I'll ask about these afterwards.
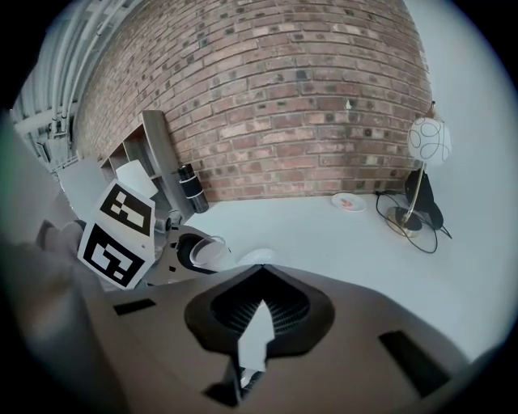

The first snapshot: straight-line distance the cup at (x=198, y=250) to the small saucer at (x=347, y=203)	54.8 cm.
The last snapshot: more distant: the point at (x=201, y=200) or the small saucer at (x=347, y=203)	The point at (x=201, y=200).
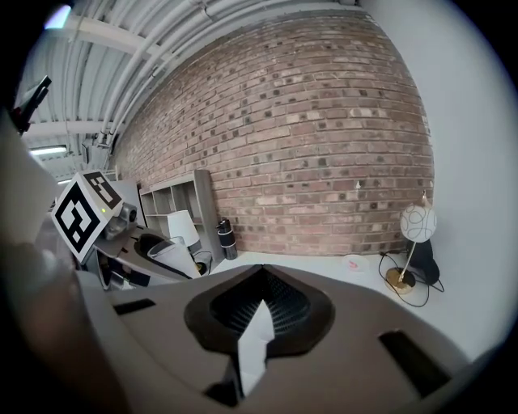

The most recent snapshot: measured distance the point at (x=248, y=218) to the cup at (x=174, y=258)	61.3 cm.
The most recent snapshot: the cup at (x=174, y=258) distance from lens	12.1 cm.
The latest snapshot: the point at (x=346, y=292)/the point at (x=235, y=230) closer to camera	The point at (x=346, y=292).
